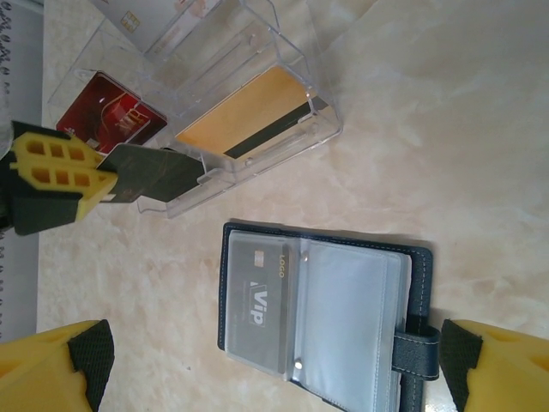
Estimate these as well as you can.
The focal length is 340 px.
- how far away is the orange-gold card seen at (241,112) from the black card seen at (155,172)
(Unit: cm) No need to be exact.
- 9 cm.
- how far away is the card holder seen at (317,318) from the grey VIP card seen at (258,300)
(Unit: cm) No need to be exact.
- 5 cm.
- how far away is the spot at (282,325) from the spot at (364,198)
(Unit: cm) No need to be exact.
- 10 cm.
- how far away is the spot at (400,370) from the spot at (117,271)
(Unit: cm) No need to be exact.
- 34 cm.
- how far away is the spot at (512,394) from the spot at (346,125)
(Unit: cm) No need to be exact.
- 17 cm.
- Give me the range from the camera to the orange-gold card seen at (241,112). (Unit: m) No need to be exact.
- 0.21 m.
